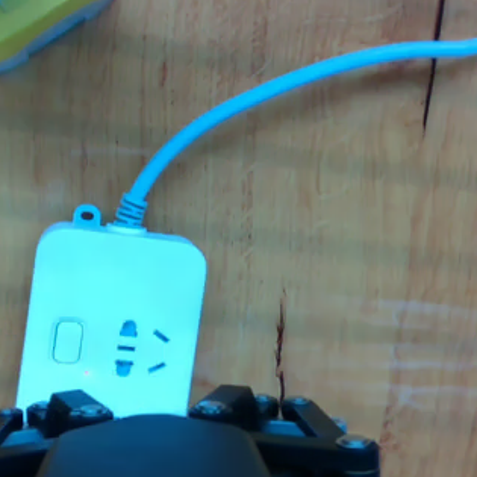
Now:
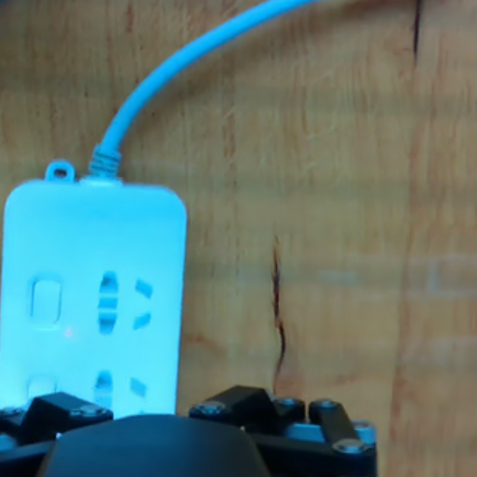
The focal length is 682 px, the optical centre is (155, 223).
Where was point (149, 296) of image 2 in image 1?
[165, 343]
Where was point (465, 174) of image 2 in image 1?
[461, 242]
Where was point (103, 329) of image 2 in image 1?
[120, 370]
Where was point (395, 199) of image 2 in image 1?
[397, 260]
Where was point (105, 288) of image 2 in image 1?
[124, 332]
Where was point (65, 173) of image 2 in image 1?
[92, 216]
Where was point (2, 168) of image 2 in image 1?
[31, 207]
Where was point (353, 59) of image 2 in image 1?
[367, 129]
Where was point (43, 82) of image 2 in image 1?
[76, 128]
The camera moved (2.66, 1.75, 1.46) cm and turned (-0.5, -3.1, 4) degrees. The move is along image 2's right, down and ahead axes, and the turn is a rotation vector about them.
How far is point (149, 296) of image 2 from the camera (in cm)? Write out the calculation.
Same point in image 1: (165, 343)
Lens distortion: small
Without the rotation = (165, 343) rotated by (0.5, 3.1, -4) degrees = (210, 335)
Parallax in x = 210 - 149 = 61 px
Pixels from centre = 210 - 155 = 55 px
Depth = (focal length × move right - pixels from centre × move ahead) / parallax = (682 × 2.66 - 55 × 1.46) / 61 = (1814.12 - 80.3) / 61 = 1733.82 / 61 = 28.4 cm
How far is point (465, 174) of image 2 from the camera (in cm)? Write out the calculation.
Same point in image 1: (461, 242)
Lens distortion: small
Without the rotation = (461, 242) rotated by (0.5, 3.1, -4) degrees = (507, 213)
Parallax in x = 507 - 465 = 42 px
Pixels from centre = 507 - 155 = 352 px
Depth = (focal length × move right - pixels from centre × move ahead) / parallax = (682 × 2.66 - 352 × 1.46) / 42 = (1814.12 - 513.92) / 42 = 1300.2 / 42 = 31.0 cm
